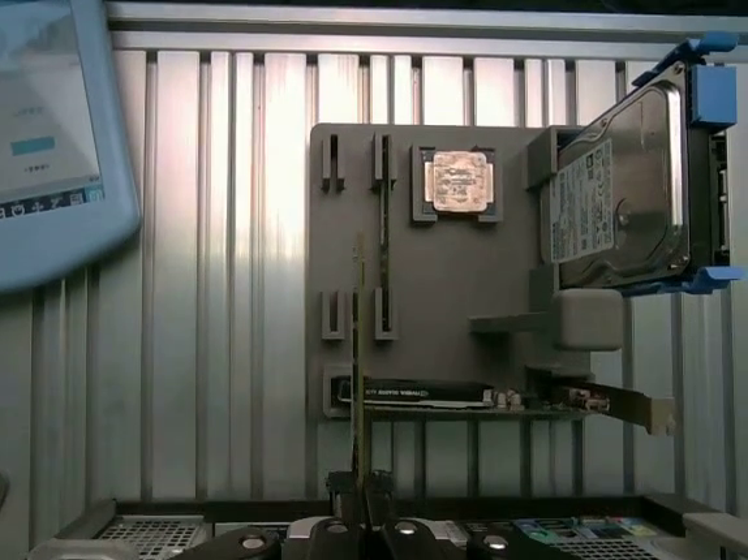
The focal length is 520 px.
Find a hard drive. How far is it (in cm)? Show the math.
Pixel: (636, 196)
Edge pixels: (632, 94), (637, 284)
Size in the image = sqrt((637 - 632)^2 + (284 - 94)^2) = 190 px
Physical size: about 9.9 cm
Depth = focal length * physical size / size in the image = 520 * 9.9 / 190 = 27.1 cm
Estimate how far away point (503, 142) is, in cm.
38.0
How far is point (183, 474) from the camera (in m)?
0.367
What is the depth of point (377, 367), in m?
0.367
